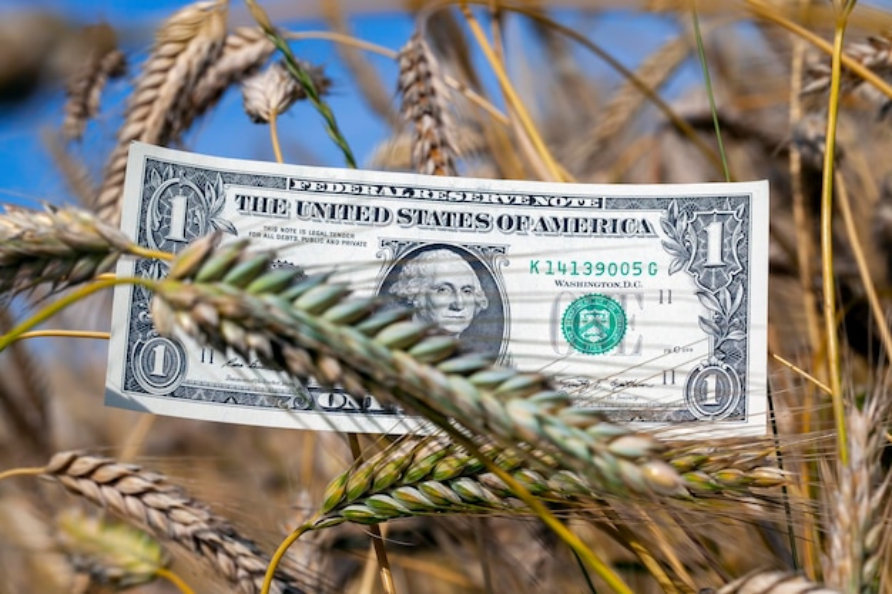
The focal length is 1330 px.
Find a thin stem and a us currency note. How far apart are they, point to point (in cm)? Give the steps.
Thin stem: at (830, 245), depth ≈ 32.4 cm
Us currency note: at (476, 281), depth ≈ 35.0 cm
Offset across the image ≈ 8.6 cm
Depth offset = 35.0 - 32.4 = 2.6 cm
Distance = √(offset across the image² + depth offset²) = √(8.6² + 2.6²) = 9.0 cm
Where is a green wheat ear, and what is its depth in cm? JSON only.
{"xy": [395, 365], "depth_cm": 24.9}
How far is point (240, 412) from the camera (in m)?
0.342
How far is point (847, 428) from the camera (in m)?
0.283
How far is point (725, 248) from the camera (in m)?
0.353
